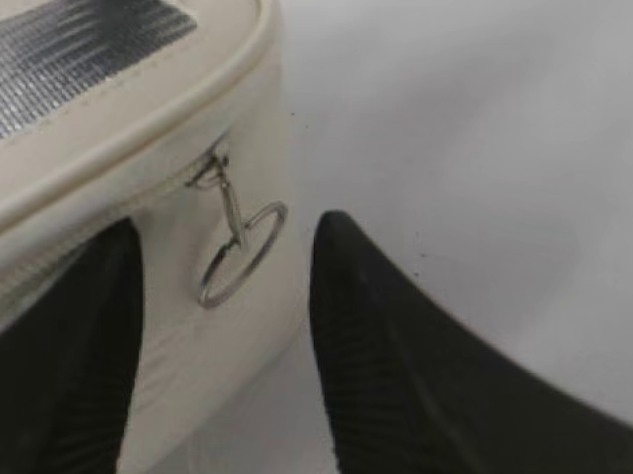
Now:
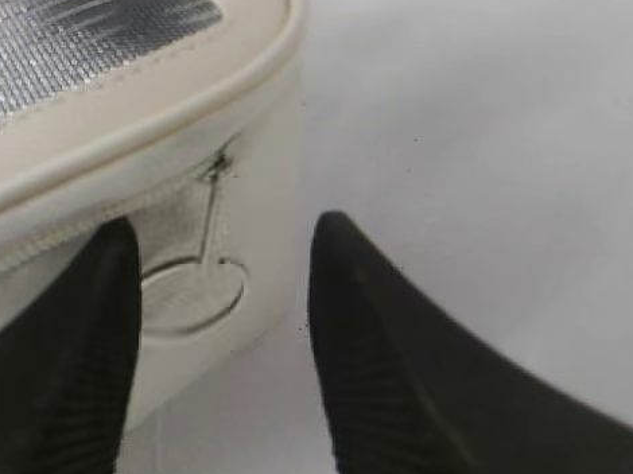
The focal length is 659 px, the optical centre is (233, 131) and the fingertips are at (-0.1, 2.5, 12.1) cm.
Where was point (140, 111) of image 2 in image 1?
[130, 117]
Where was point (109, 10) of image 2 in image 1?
[88, 35]
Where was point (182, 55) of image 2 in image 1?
[161, 65]
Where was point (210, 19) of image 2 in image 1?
[185, 29]
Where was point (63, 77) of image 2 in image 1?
[49, 101]
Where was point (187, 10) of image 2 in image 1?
[163, 24]
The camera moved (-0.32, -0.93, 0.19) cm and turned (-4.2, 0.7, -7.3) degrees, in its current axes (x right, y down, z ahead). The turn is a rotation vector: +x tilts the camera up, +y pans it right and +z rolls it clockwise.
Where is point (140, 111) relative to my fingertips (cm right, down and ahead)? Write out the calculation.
Same point in image 1: (130, 117)
Lens distortion: small
Without the rotation = (130, 117) rotated by (4.2, -0.7, 7.3) degrees = (127, 55)
Shift in y = 55 − 111 = -56 px
Pixels from centre = 55 − 131 = -76 px
Depth = (focal length × move down − pixels from centre × move ahead) / shift = (659 × (-0.93) − (-76) × 0.19) / (-56) = (-612.87 − (-14.44)) / (-56) = -598.43 / (-56) = 10.7 cm
Right of the camera = (x − centre x) × depth / focal length = (140 − 233) × 10.7 / 659 = -1.5 cm
Down from the camera = (y − centre y) × depth / focal length = (111 − 131) × 10.7 / 659 = -0.3 cm
Offset = (right, down, depth) − fingertips = (-1.5, -0.3, 10.7) − (-0.1, 2.5, 12.1) = (-1.4, -2.8, -1.4) cm
Between the fingers? no
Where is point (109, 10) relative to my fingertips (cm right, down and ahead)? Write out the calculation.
Same point in image 1: (88, 35)
Lens distortion: small
Without the rotation = (88, 35) rotated by (4.2, -0.7, 7.3) degrees = (94, -34)
Shift in y = -34 − 10 = -44 px
Pixels from centre = -34 − 131 = -165 px
Depth = (focal length × move down − pixels from centre × move ahead) / shift = (659 × (-0.93) − (-165) × 0.19) / (-44) = (-612.87 − (-31.35)) / (-44) = -581.52 / (-44) = 13.2 cm
Right of the camera = (x − centre x) × depth / focal length = (109 − 233) × 13.2 / 659 = -2.5 cm
Down from the camera = (y − centre y) × depth / focal length = (10 − 131) × 13.2 / 659 = -2.4 cm
Offset = (right, down, depth) − fingertips = (-2.5, -2.4, 13.2) − (-0.1, 2.5, 12.1) = (-2.4, -4.9, 1.1) cm
Between the fingers? no
